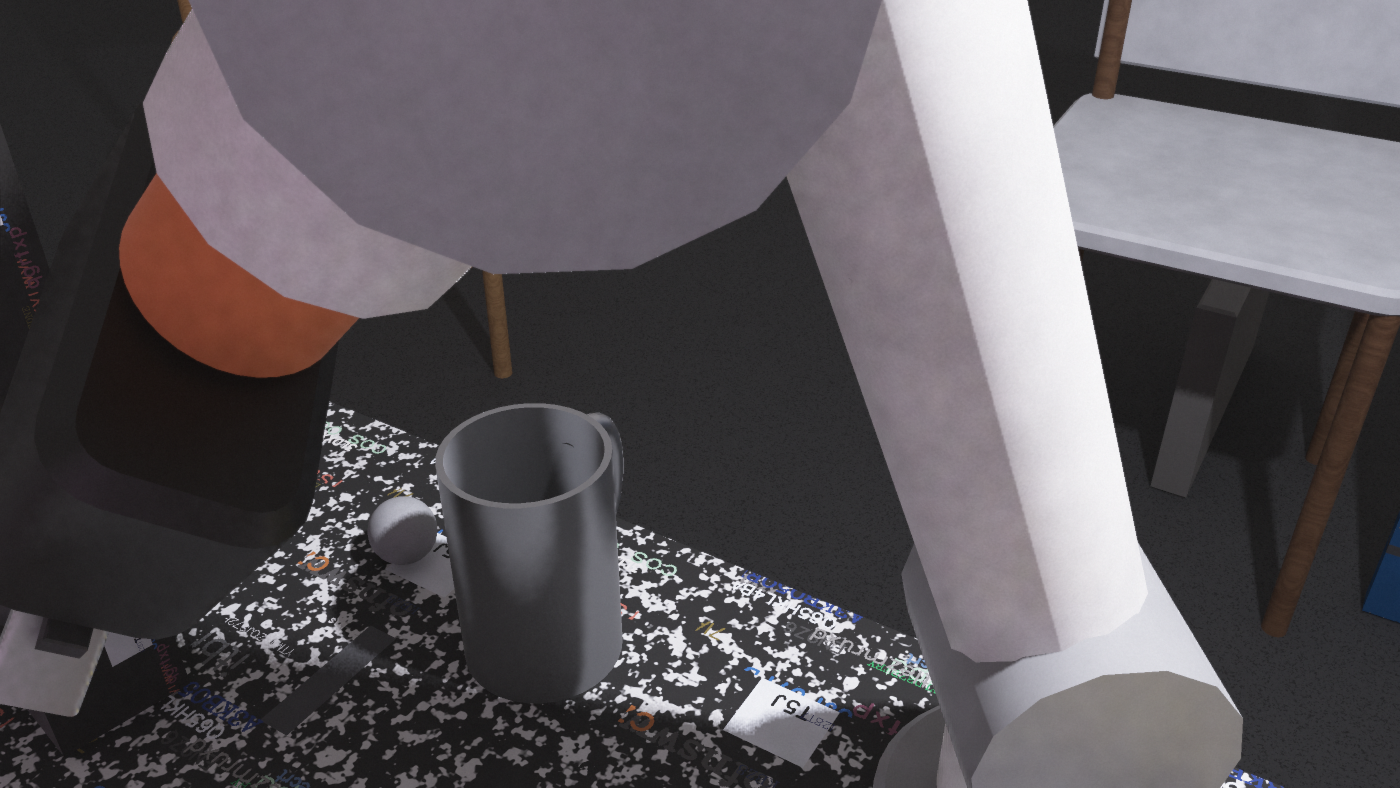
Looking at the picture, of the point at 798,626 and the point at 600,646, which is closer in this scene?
the point at 600,646

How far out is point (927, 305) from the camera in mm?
276

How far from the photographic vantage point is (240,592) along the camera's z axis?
1.861 ft

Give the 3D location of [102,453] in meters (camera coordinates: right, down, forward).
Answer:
(-0.101, 0.010, 0.207)

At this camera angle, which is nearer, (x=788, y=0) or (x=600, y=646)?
(x=788, y=0)

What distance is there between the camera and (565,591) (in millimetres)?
481

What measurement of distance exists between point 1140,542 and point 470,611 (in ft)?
4.128

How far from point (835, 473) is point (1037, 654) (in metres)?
1.345

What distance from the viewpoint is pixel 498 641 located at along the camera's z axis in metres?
0.494

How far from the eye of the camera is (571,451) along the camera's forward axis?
20.28 inches

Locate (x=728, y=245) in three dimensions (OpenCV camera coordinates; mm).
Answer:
(53, -276, 2259)

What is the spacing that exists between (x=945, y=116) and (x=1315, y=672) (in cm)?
135.1

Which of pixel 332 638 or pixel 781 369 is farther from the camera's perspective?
pixel 781 369

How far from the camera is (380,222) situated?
0.152 metres

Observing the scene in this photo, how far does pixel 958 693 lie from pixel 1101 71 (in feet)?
4.565

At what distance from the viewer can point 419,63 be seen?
0.464 feet

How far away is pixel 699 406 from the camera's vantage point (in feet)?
5.975

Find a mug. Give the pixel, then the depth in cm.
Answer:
(534, 552), 46.5 cm
